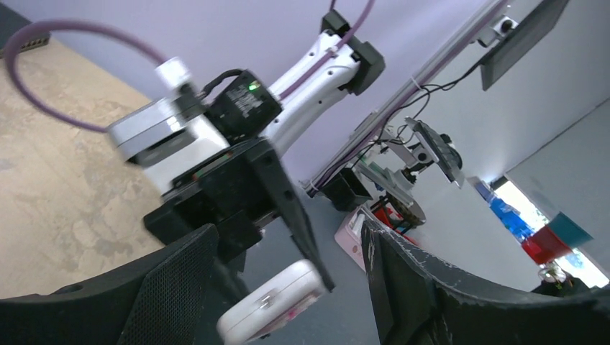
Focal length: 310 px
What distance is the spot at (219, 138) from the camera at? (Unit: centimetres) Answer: 22.9
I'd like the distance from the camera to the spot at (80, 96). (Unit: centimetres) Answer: 57.2
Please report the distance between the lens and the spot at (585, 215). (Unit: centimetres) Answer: 248.4
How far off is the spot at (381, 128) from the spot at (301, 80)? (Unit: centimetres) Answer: 45.2
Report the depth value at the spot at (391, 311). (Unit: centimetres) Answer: 10.1
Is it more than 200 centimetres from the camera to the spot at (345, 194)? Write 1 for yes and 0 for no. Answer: 0
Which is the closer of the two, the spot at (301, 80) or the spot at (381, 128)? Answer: spot at (301, 80)
